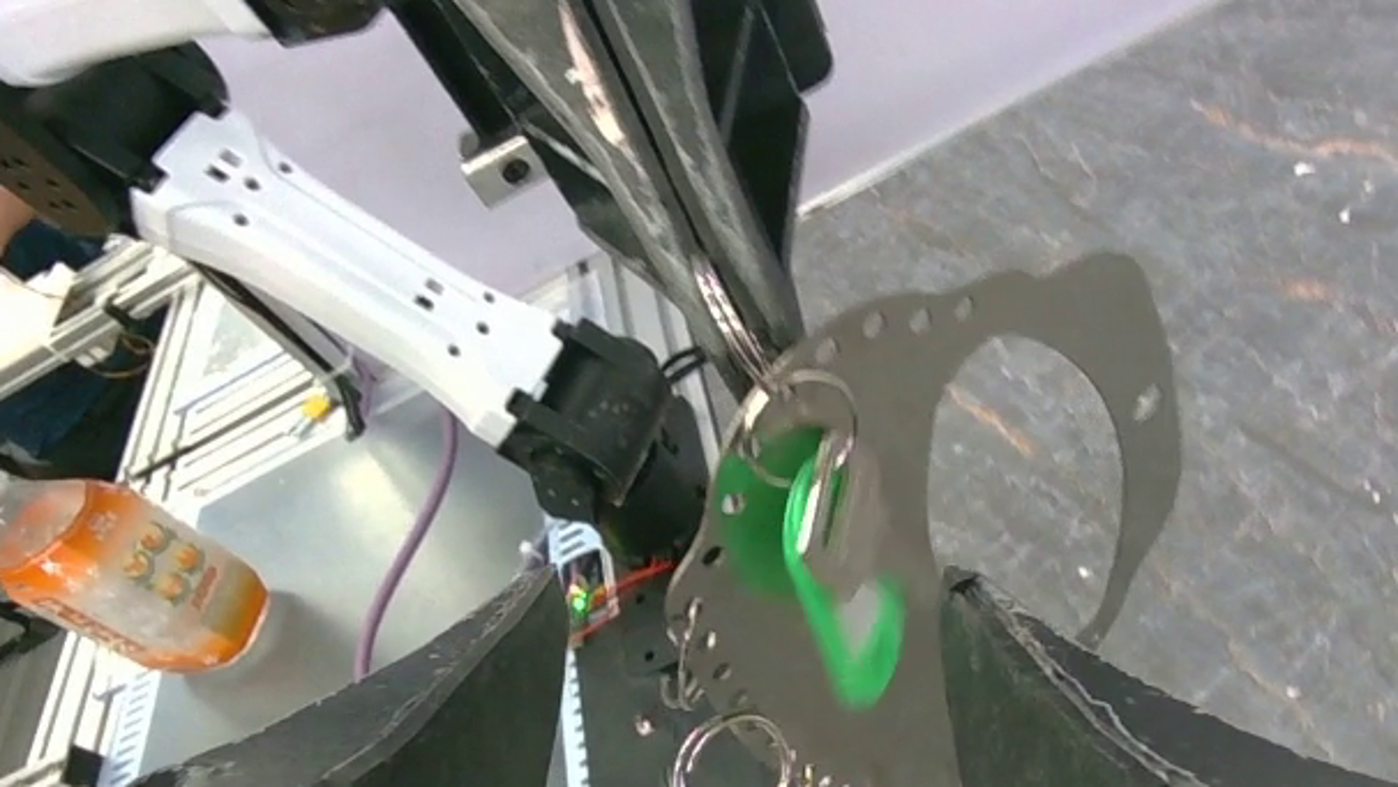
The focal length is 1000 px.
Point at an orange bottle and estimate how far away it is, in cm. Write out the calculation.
Location: (111, 568)
Edges: (69, 629), (135, 489)
Apparent size = √((135 - 69)² + (629 - 489)²) = 155 px
True size ≈ 9.8 cm
Depth = focal length · true size / apparent size = 1000 · 9.8 / 155 = 63.2 cm
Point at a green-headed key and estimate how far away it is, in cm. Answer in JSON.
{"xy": [813, 557], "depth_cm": 15.5}
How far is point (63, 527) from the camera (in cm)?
60.7
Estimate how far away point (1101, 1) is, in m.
0.760
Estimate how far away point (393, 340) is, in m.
0.474
